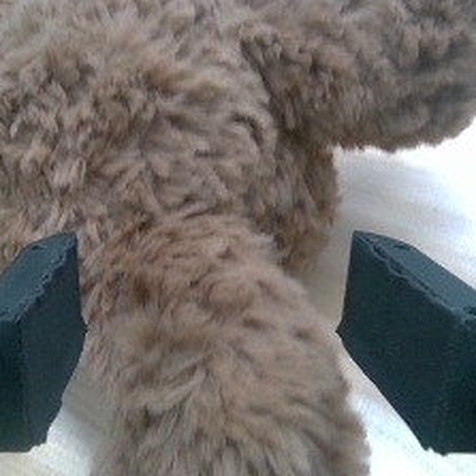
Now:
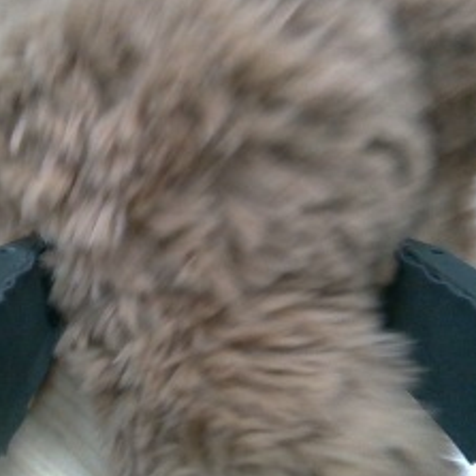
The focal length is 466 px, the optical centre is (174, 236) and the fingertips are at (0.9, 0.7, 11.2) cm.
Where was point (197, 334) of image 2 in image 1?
[136, 235]
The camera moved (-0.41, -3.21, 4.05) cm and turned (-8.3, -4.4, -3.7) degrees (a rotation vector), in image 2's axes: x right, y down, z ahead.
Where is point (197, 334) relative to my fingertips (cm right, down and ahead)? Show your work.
In image 1: (136, 235)
Lens distortion: small
Corrected for the turn = (136, 235) rotated by (8.3, 4.4, 3.7) degrees = (174, 166)
Parallax in y = 166 - 334 = -168 px
Pixels from centre = 166 - 236 = -70 px
Depth = (focal length * move down - pixels from centre * move ahead) / parallax = (466 * (-3.21) - (-70) * 4.05) / (-168) = (-1495.86 - (-283.5)) / (-168) = -1212.36 / (-168) = 7.2 cm
Right of the camera = (x - centre x) * depth / focal length = (197 - 174) * 7.2 / 466 = 0.4 cm
Down from the camera = (y - centre y) * depth / focal length = (334 - 236) * 7.2 / 466 = 1.5 cm
From the fingertips = (right, down, depth) - fingertips = (0.4, 1.5, 7.2) - (0.9, 0.7, 11.2) = (-0.5, 0.8, -4.0) cm
Between the fingers? maybe
